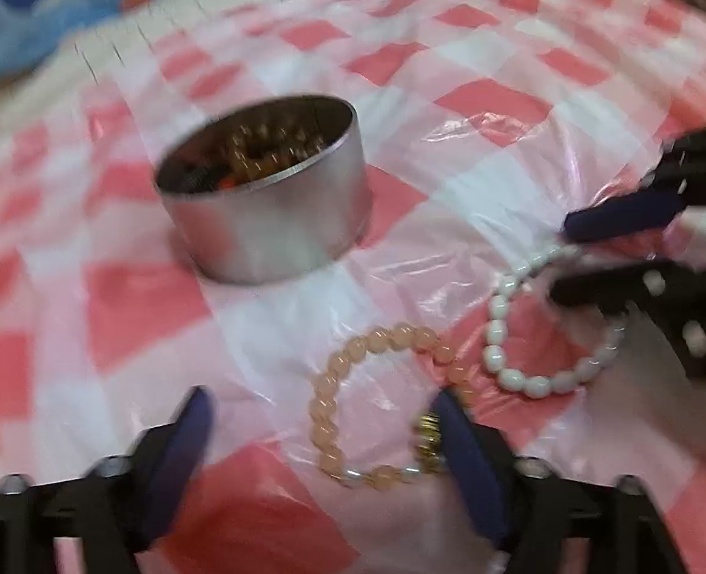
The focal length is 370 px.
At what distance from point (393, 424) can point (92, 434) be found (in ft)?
0.36

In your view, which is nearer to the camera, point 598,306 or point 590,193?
point 598,306

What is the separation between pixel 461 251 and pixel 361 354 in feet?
0.20

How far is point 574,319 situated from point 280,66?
29.0cm

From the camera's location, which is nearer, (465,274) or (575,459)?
(575,459)

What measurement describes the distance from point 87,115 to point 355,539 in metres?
0.48

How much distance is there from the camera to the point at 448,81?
0.21m

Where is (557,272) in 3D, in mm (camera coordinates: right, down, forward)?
(84, -6, 136)

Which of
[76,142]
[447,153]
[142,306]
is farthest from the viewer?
[76,142]

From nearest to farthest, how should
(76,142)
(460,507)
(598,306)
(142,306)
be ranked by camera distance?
(460,507), (598,306), (142,306), (76,142)

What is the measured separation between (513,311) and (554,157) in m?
0.10

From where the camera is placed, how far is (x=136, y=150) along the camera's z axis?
0.23 meters

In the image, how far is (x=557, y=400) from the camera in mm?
110

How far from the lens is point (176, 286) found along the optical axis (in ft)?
0.50

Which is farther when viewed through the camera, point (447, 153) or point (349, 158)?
point (447, 153)

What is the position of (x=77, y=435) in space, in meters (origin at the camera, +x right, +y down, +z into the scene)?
(-0.103, 0.056, 0.105)

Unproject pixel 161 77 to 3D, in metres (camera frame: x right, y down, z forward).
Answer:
(-0.212, -0.242, 0.336)

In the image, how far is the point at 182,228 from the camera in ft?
0.46

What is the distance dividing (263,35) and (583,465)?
45.1 cm

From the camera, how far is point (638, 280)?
10.0 centimetres

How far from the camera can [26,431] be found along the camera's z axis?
0.340 feet

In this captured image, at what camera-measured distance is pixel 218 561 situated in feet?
0.28

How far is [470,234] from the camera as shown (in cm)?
15.1
